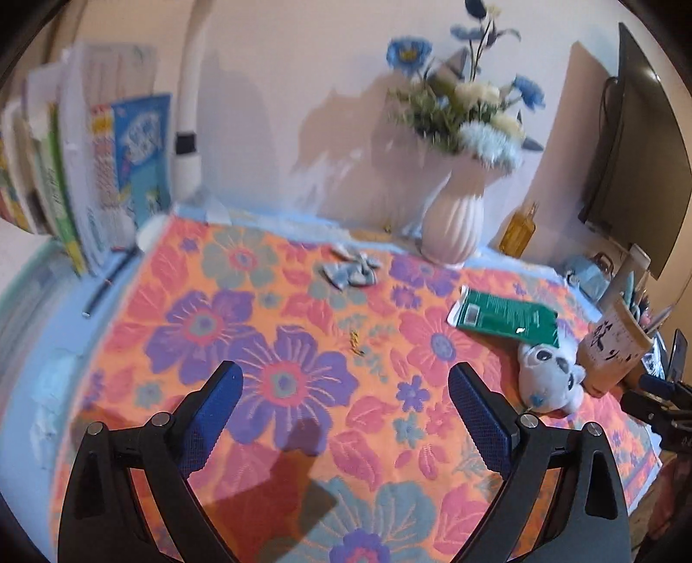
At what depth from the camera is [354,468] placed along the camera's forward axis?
154mm

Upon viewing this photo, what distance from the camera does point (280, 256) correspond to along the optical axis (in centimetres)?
32.0

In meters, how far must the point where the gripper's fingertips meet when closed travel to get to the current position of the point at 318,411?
0.081

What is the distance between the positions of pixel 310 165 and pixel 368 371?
32.0 centimetres

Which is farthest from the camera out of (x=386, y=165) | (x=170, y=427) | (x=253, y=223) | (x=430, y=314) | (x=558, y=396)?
(x=386, y=165)

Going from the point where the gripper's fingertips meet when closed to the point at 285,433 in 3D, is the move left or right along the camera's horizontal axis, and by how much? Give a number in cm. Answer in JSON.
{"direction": "left", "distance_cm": 4.0}

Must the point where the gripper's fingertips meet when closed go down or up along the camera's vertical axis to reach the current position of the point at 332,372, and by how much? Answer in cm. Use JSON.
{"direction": "down", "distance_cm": 3.5}

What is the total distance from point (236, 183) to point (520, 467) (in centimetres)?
46.1

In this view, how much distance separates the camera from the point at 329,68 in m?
0.285

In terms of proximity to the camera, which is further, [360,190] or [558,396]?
[360,190]

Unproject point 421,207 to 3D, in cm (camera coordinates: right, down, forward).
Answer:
(14.0, -14.5, 44.6)

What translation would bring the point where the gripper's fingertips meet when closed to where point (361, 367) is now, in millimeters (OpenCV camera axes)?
(16, 33, 94)

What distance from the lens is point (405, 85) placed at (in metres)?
0.305

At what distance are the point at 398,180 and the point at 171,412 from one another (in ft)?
1.429

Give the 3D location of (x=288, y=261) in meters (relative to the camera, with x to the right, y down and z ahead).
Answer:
(-0.066, -0.033, 0.316)

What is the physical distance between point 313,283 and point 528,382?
255mm

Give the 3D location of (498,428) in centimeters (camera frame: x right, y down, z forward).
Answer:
(4.9, 4.4, 6.5)

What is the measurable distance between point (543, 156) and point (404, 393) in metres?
0.524

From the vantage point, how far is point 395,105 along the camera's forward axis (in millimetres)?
326

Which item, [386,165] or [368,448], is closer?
[368,448]

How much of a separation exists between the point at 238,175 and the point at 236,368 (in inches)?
14.55

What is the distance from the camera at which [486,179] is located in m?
0.301

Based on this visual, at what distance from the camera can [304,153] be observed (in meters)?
0.372

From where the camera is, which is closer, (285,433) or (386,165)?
(285,433)

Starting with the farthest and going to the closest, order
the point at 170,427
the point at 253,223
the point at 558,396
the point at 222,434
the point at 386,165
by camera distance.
the point at 386,165
the point at 253,223
the point at 558,396
the point at 222,434
the point at 170,427

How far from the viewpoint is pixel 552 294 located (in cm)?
39.5

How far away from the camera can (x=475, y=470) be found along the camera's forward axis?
0.520ft
